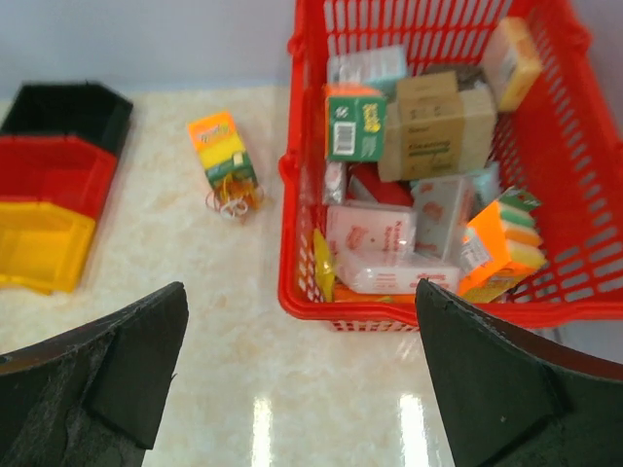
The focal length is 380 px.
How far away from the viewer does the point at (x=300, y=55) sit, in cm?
about 42.0 cm
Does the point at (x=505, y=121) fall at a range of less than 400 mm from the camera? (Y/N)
N
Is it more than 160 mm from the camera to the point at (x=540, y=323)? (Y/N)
Y
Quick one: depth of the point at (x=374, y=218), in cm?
about 45.9 cm
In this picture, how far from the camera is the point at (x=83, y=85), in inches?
about 25.6 in
